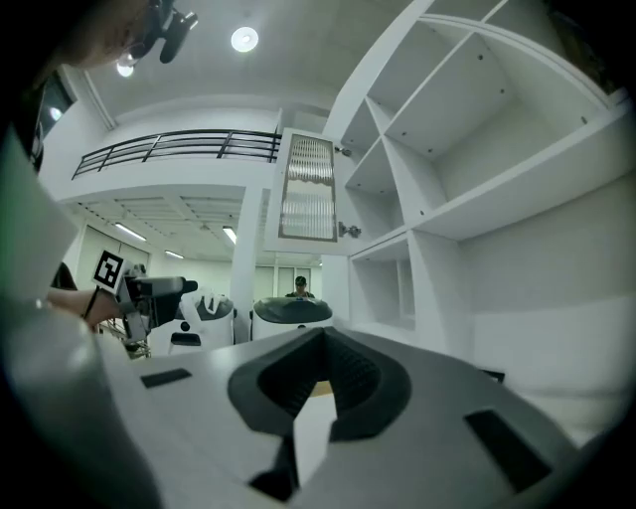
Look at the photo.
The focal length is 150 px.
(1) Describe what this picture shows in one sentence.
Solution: A wide-angle wrist or gripper camera view looks past dark gripper fingers at a white shelving unit in a bright room with a railed upper level and people nearby.
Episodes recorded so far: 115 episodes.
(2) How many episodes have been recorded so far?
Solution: So far, 115 episodes have been recorded.
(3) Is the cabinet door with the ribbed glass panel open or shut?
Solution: Open
(4) Quick sanity check: the point seen at (310,190) more than 110 centimetres out from the camera? (Y/N)
Solution: N
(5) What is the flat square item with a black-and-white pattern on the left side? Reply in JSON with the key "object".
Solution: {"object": "fiducial marker"}
